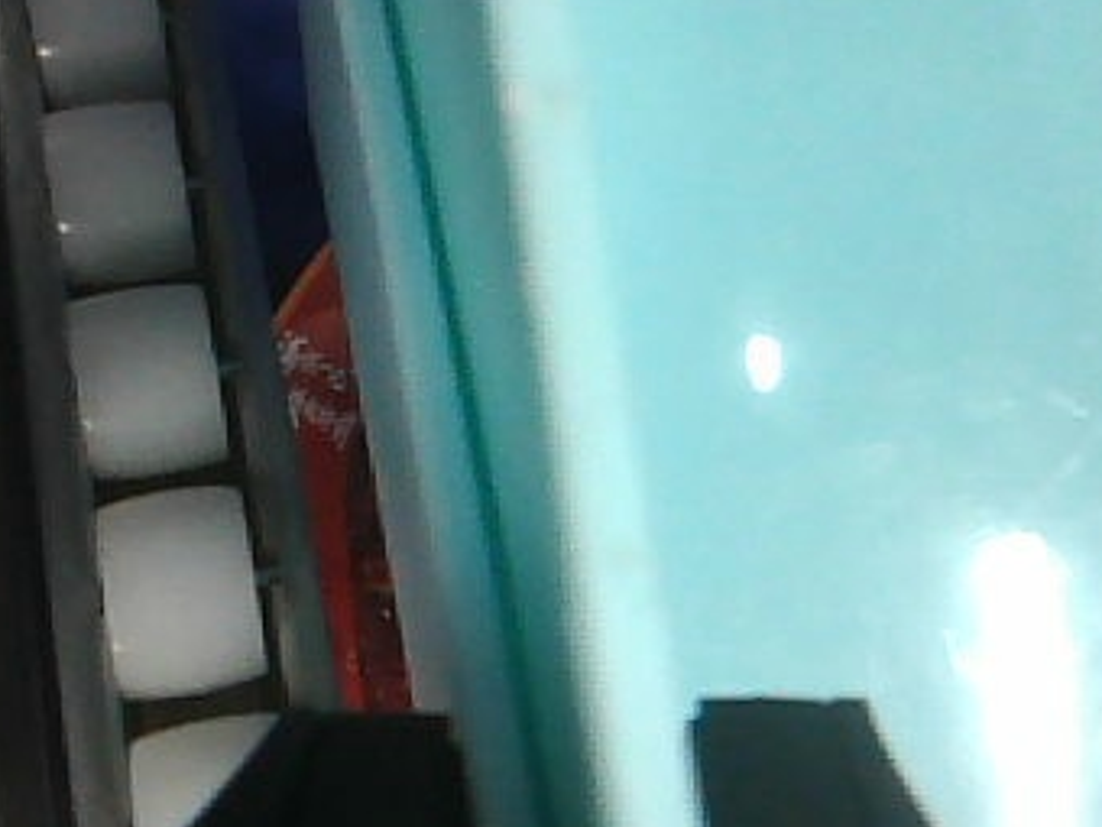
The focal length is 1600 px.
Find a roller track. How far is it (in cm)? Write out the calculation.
Location: (128, 325)
Edge pixels: (7, 279), (250, 238)
Size in the image = sqrt((250 - 7)^2 + (279 - 238)^2) = 246 px
Physical size ≈ 4.0 cm
Distance from the camera = focal length * physical size / size in the image = 1600 * 4.0 / 246 = 26.0 cm
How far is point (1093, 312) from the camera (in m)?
0.199
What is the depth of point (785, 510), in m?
0.188
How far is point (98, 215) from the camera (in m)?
0.272
